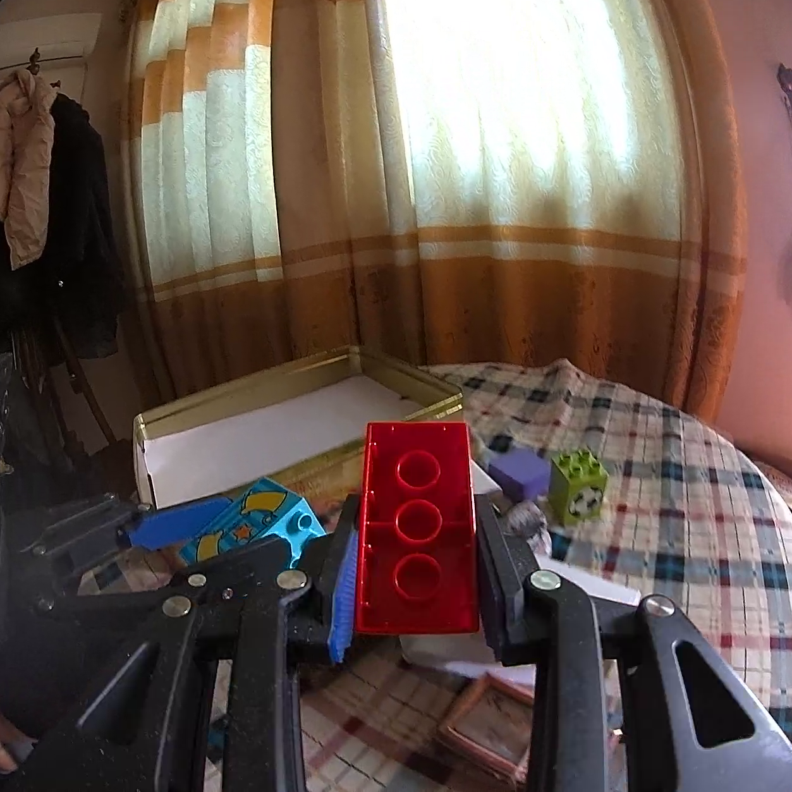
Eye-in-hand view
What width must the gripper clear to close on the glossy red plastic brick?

1.2 inches

